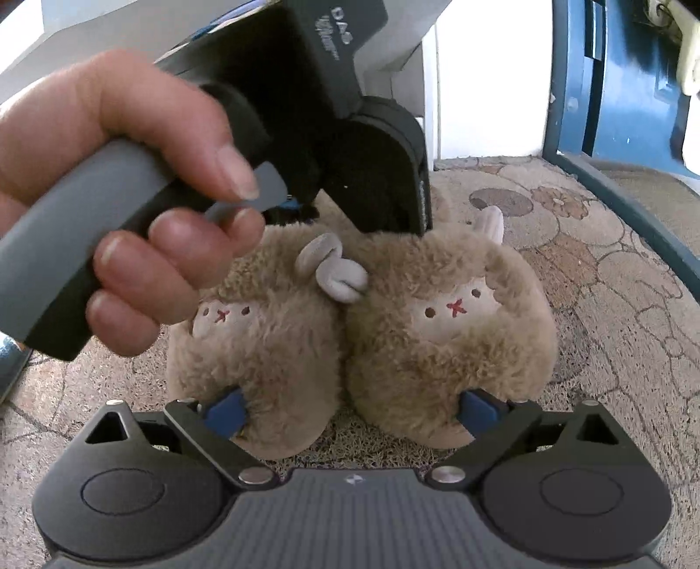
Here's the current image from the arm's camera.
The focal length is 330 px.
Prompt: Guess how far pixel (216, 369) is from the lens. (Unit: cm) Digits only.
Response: 13.6

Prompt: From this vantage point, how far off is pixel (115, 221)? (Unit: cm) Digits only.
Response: 6.7

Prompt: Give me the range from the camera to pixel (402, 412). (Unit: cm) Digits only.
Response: 14.5

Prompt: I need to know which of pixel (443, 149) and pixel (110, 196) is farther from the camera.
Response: pixel (443, 149)

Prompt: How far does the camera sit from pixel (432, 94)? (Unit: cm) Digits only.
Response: 35.4

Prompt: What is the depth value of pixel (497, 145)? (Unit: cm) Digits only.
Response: 45.1

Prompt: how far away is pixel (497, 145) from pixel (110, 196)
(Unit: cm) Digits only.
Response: 53.5

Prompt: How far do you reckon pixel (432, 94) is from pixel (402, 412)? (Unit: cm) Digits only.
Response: 38.7

